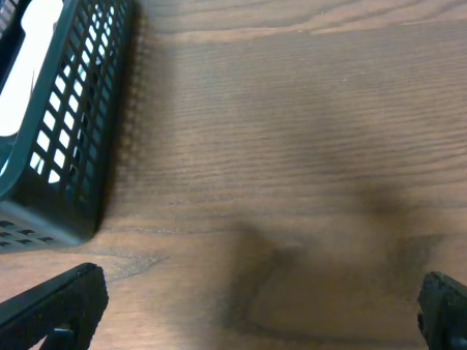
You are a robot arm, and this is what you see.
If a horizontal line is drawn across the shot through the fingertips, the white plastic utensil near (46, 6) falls above it.
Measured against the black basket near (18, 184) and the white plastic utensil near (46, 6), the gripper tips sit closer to the black basket.
